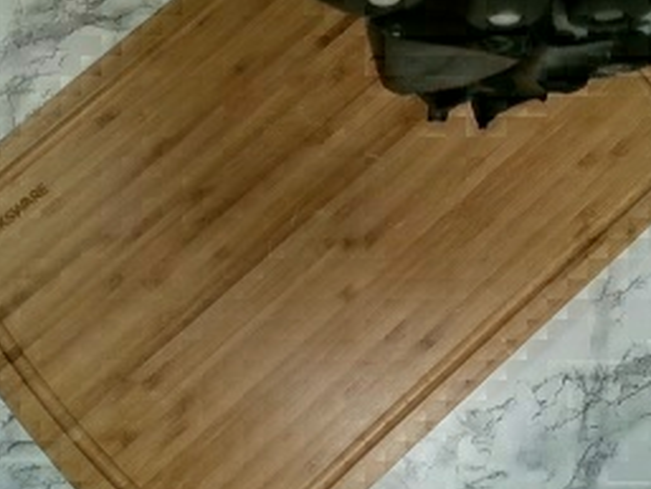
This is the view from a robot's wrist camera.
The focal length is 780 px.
Quick one: depth of the board at (310, 285)? Reply in plain English.
The board at (310, 285) appears at a camera distance of 45.0 cm.
What distance separates pixel (454, 330) from pixel (193, 46)? Reply in plain English.
Going straight from pixel (454, 330) to pixel (193, 46) covers 23.1 cm.
Tell me how far into the scene pixel (170, 67) sits, measured from the camera. Reply in plain English.
Pixel (170, 67) sits 47.6 cm from the camera.
